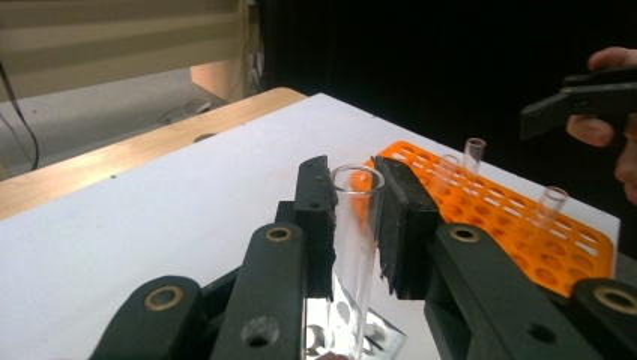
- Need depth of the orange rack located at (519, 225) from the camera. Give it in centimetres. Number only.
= 31.8
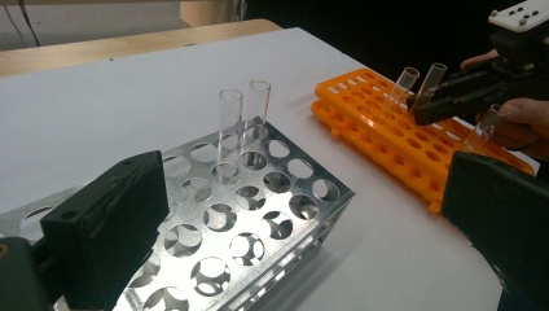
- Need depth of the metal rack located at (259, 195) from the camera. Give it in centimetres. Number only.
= 17.6
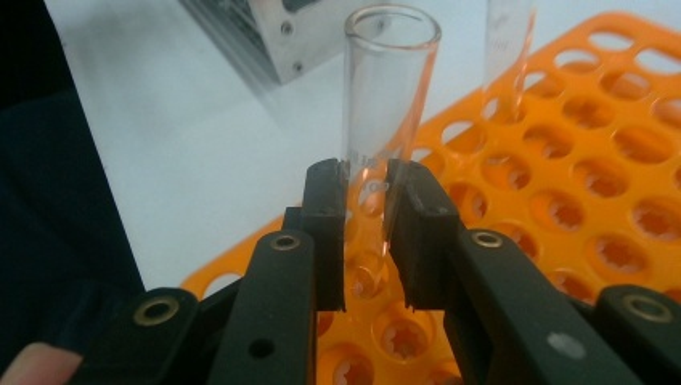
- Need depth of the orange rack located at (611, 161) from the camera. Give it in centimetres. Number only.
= 12.7
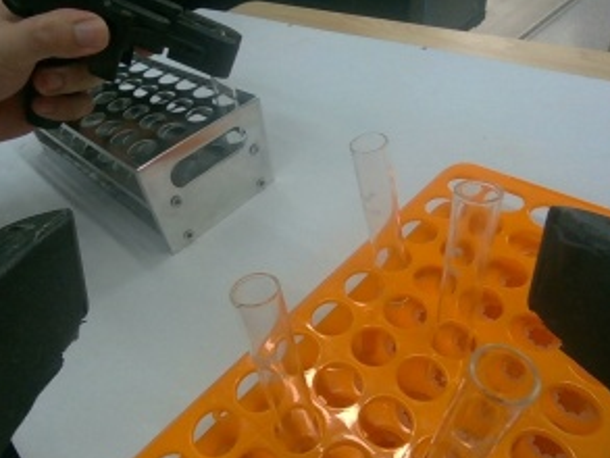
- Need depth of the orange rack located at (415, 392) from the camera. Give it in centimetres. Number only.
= 17.9
